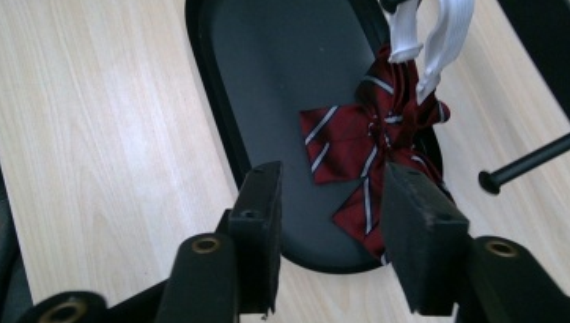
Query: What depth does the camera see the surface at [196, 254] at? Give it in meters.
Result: 0.067 m, roughly.
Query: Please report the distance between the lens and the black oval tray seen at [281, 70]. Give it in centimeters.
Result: Approximately 30.1 cm.
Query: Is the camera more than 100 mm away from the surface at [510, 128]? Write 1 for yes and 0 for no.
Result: 1
